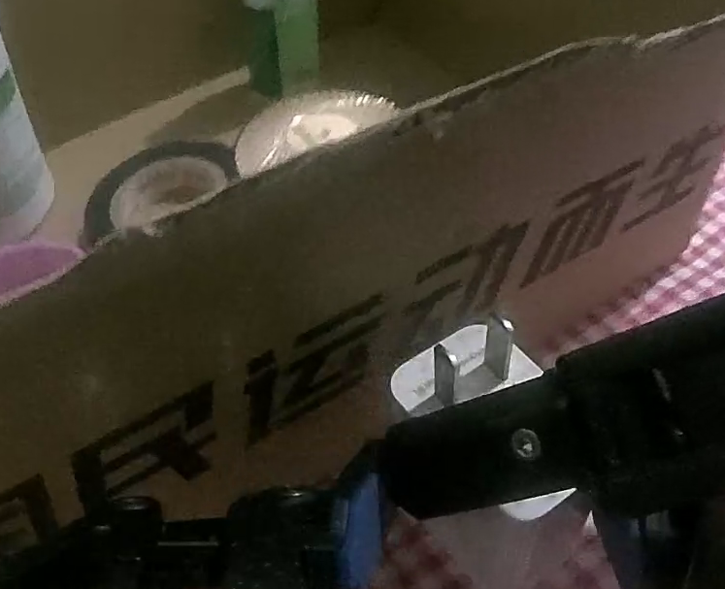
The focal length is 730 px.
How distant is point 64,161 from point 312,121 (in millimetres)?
131

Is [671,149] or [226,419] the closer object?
[226,419]

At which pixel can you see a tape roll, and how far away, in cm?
[160,188], 27.1 cm

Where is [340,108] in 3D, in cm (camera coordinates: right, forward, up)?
(-0.8, 23.6, 6.1)

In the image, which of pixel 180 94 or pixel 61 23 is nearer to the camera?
pixel 61 23

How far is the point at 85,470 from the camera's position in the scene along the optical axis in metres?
0.130

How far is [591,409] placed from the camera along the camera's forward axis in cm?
9.1

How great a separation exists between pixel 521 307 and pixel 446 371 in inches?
2.35

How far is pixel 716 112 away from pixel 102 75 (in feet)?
0.813

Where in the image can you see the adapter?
[465,377]

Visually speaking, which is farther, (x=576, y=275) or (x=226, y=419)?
(x=576, y=275)

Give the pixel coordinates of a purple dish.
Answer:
[0,280]

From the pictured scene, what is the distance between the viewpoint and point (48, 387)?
0.111 m

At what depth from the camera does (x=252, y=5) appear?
27.8cm

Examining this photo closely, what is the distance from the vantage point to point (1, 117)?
0.233 meters

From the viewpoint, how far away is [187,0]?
29.6 cm

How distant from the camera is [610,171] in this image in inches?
6.58

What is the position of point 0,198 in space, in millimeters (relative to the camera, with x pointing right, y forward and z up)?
(-137, 249, 35)

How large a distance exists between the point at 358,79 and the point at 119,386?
0.228 meters

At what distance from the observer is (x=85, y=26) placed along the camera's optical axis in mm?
280
